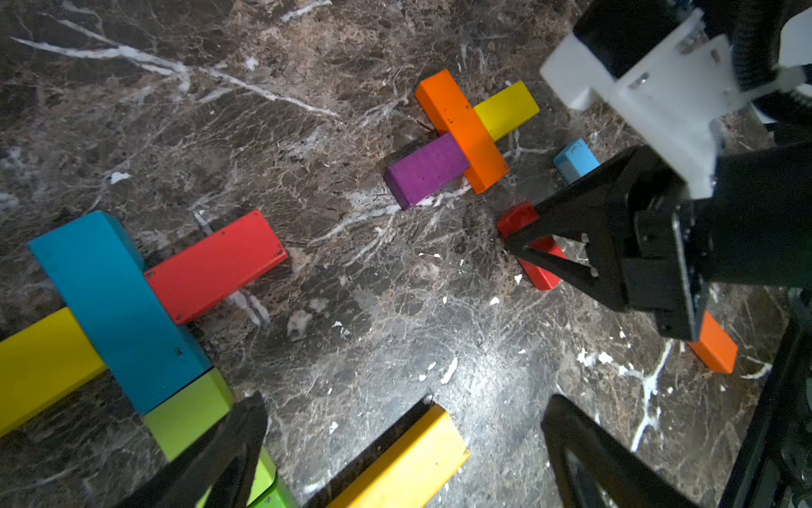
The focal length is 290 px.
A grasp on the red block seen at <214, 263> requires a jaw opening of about 3 centimeters.
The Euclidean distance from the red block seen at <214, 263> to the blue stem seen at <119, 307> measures 4 centimeters.
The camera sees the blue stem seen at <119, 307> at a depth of 13 centimeters.
